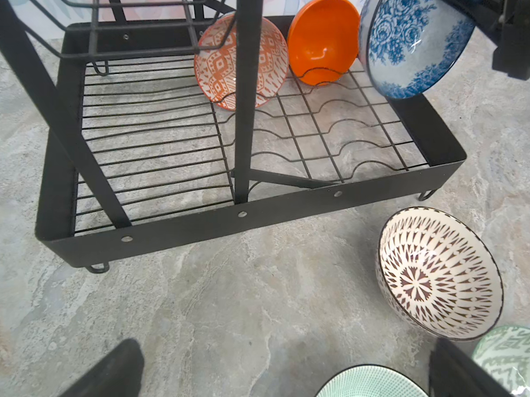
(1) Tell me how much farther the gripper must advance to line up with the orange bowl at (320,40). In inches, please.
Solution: Still 16.3 inches.
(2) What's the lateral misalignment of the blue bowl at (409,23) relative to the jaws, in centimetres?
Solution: Should be 12.7 centimetres to the right.
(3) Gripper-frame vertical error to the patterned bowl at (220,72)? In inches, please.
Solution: It's 1.4 inches up in the gripper's frame.
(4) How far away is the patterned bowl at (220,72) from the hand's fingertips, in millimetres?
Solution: It's 367 millimetres.
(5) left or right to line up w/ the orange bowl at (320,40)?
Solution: right
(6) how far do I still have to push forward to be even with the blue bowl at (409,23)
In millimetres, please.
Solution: Around 266 millimetres forward.
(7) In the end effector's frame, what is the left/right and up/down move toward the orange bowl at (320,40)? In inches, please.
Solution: It's 2.2 inches to the right and 2.7 inches up in the gripper's frame.
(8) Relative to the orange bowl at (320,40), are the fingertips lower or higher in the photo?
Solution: In the photo, the fingertips appear lower than the orange bowl at (320,40).
